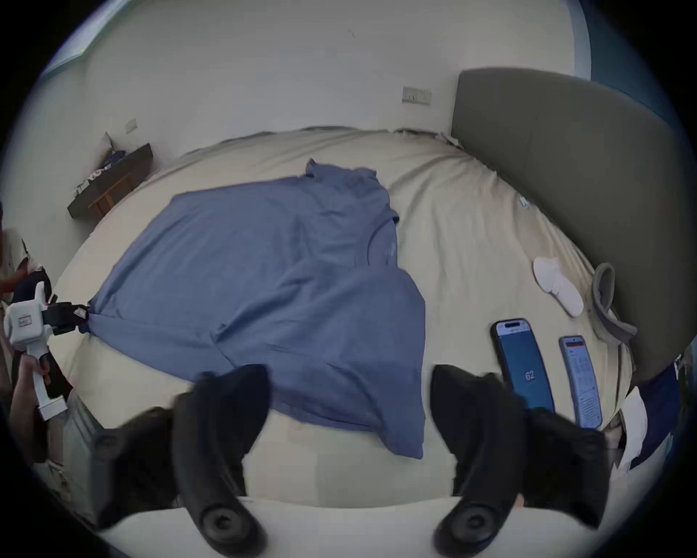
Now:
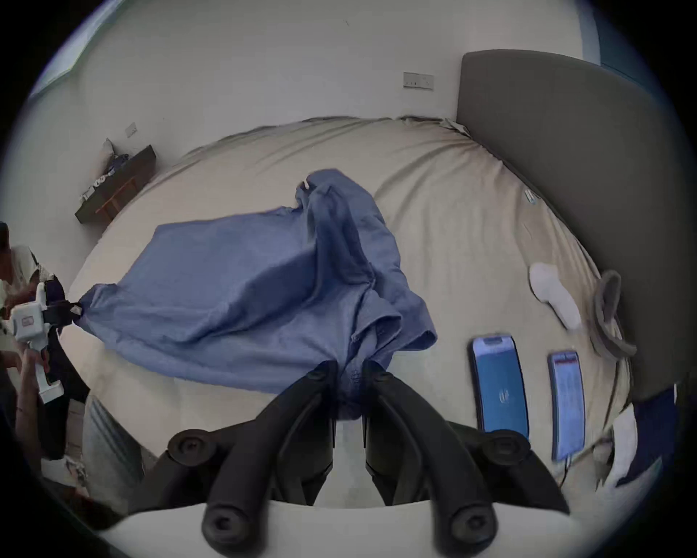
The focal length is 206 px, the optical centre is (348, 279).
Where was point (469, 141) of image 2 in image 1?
[464, 154]
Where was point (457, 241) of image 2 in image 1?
[466, 237]
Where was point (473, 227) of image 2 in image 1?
[478, 226]
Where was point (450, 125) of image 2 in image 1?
[445, 138]
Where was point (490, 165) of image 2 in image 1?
[485, 174]
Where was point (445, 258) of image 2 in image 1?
[457, 251]
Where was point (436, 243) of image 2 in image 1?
[447, 238]
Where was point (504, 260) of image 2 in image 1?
[509, 255]
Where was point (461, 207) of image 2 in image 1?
[464, 209]
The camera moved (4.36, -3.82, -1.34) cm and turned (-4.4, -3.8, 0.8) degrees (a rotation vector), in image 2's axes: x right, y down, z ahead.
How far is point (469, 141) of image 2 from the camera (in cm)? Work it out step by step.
In image 1: (464, 154)
Lens distortion: too large to triangulate
Depth ≈ 71.1 cm
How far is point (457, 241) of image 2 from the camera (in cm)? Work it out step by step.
In image 1: (466, 237)
Lens distortion: too large to triangulate
Depth ≈ 32.4 cm
